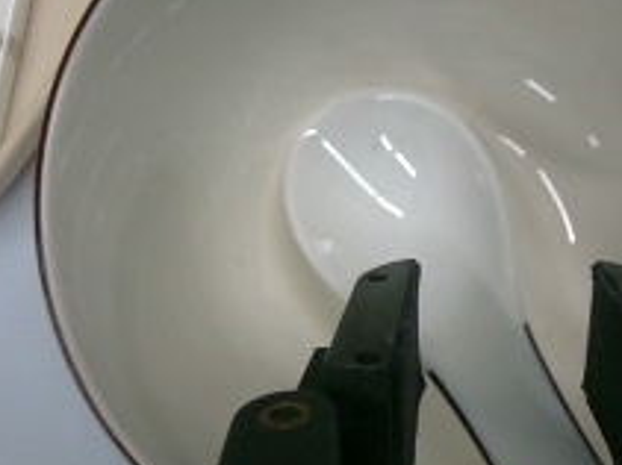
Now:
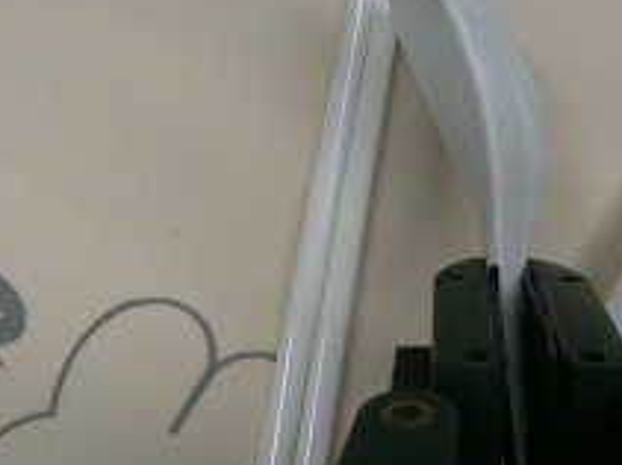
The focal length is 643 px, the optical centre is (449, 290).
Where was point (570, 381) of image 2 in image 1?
on the gripper
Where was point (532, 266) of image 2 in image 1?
on the gripper
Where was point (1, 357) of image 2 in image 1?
out of view
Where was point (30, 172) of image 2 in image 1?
out of view
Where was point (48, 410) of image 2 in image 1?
out of view
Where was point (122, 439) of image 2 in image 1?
out of view
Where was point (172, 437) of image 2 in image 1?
out of view
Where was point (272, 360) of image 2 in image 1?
out of view
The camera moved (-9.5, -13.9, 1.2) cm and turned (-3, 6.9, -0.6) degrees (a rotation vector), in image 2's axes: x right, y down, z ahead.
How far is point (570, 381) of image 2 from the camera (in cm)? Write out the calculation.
Same point in image 1: it moves with the camera, so can't triangulate
Estimated depth ≈ 7.6 cm
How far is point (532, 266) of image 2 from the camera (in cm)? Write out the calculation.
Same point in image 1: it moves with the camera, so can't triangulate
Estimated depth ≈ 10.8 cm
